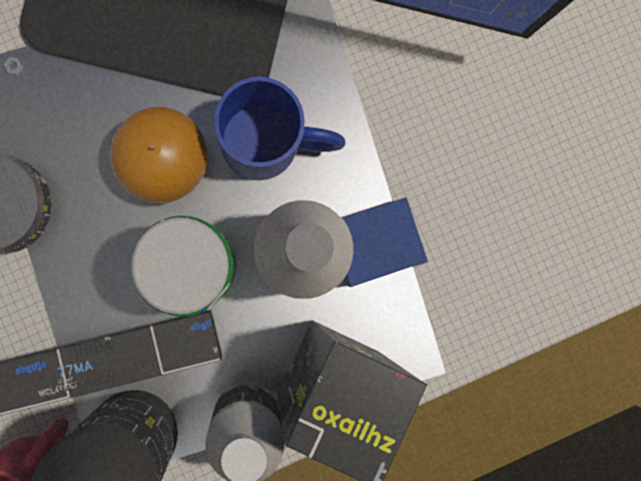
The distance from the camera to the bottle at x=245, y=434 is 55.7 cm.
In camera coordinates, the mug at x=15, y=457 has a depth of 61.3 cm.
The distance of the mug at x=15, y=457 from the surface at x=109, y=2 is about 38.4 cm.
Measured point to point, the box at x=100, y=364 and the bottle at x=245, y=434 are 16.4 cm apart.
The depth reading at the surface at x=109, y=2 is 69.1 cm.
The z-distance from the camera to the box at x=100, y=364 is 65.4 cm.
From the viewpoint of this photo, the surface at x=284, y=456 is 70.4 cm away.
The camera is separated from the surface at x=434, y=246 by 72.0 cm.
